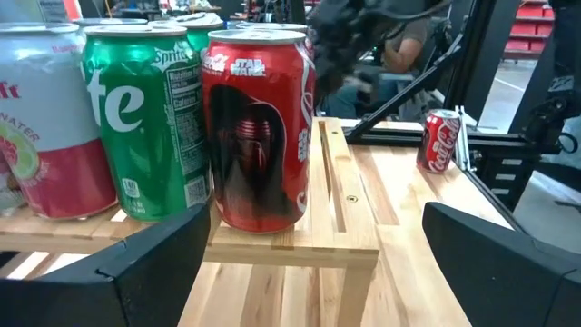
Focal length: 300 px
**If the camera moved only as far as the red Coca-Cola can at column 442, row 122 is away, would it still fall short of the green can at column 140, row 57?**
no

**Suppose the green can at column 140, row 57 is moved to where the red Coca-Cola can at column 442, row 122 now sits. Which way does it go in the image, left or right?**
right

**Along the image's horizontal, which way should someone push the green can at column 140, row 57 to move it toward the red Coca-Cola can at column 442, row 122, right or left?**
right

